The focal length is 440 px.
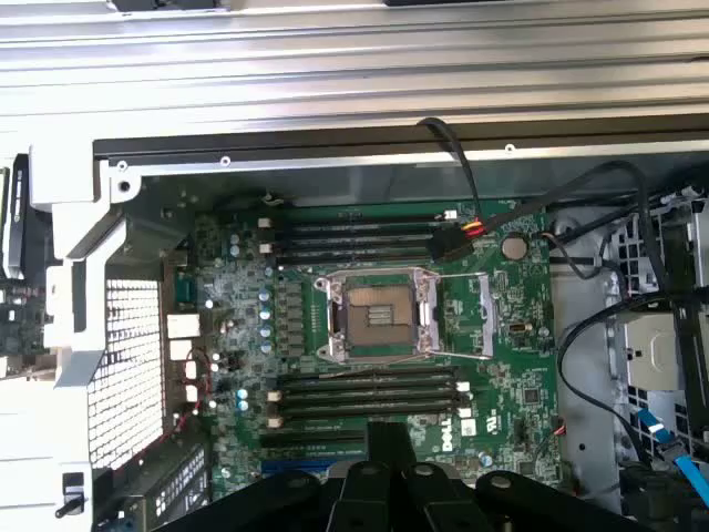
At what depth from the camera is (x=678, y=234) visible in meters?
0.297

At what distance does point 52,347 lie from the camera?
34.8 cm

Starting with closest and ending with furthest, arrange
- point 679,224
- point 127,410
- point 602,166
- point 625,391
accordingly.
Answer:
point 602,166
point 127,410
point 679,224
point 625,391

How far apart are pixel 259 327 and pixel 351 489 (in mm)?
273

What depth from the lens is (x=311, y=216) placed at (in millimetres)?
363

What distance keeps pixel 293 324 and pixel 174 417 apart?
114 mm

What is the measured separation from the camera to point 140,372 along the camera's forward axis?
0.289 metres

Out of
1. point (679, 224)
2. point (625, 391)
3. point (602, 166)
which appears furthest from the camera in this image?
point (625, 391)

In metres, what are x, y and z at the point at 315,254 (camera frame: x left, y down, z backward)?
(0.032, -0.014, -0.361)

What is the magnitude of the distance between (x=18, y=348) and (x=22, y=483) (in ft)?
0.468

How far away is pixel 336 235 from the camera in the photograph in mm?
361

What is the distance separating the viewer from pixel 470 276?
362 mm

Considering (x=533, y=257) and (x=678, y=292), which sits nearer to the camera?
(x=678, y=292)

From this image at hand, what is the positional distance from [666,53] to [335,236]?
33.4 centimetres

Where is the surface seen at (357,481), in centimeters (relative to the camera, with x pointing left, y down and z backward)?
(-0.1, 5.0, -10.2)

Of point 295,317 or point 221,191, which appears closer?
point 221,191

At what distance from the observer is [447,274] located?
1.187ft

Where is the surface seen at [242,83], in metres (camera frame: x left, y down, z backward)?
(0.099, -0.166, -0.385)

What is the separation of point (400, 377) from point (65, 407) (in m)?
0.232

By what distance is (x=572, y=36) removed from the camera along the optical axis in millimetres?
383

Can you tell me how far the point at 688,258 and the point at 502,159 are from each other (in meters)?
0.171

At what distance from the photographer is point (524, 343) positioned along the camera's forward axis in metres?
0.357
